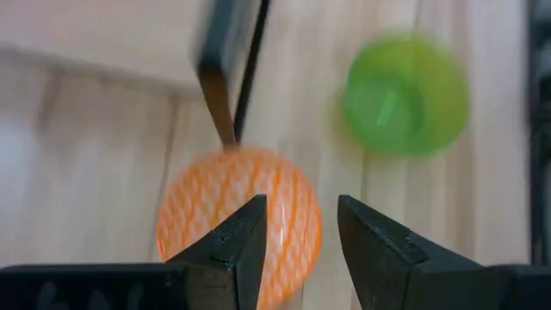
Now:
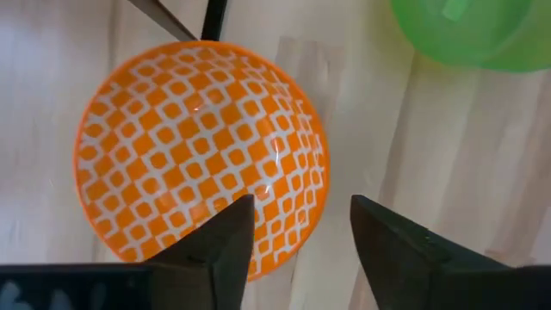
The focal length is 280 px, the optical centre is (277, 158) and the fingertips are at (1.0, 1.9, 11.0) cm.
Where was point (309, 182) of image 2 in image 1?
[310, 230]
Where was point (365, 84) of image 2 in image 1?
[336, 170]
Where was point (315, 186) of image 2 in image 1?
[314, 231]
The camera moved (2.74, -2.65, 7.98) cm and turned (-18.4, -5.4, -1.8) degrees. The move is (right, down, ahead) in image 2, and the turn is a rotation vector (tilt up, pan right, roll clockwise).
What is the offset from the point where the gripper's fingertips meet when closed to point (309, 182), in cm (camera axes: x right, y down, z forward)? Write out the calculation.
Match in image 1: (310, 230)
Lens distortion: small
With the camera's turn undone = (310, 230) rotated by (18.4, 5.4, 1.8) degrees = (335, 140)
Shift in y = 140 - 182 = -42 px
Pixels from centre = 140 - 158 = -18 px
Depth = (focal length × move down - pixels from centre × move ahead) / shift = (280 × (-2.65) - (-18) × 7.98) / (-42) = (-742 - (-143.64)) / (-42) = -598.36 / (-42) = 14.2 cm
Right of the camera = (x - centre x) × depth / focal length = (309 - 277) × 14.2 / 280 = 1.6 cm
Down from the camera = (y - centre y) × depth / focal length = (182 - 158) × 14.2 / 280 = 1.2 cm
From the fingertips = (right, down, depth) - fingertips = (1.6, 1.2, 14.2) - (1.0, 1.9, 11.0) = (0.6, -0.7, 3.2) cm
Between the fingers? no
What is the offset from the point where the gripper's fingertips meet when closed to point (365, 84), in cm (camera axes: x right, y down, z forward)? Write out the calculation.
Match in image 1: (336, 170)
Lens distortion: small
With the camera's turn undone = (336, 170) rotated by (18.4, 5.4, 1.8) degrees = (368, 80)
Shift in y = 80 - 84 = -4 px, too small to triangulate
Depth by eye ≈ 18.3 cm
Right of the camera = (x - centre x) × depth / focal length = (365 - 277) × 18.3 / 280 = 5.8 cm
Down from the camera = (y - centre y) × depth / focal length = (84 - 158) × 18.3 / 280 = -4.8 cm
From the fingertips = (right, down, depth) - fingertips = (5.8, -4.8, 18.3) - (1.0, 1.9, 11.0) = (4.8, -6.7, 7.3) cm
Between the fingers? no
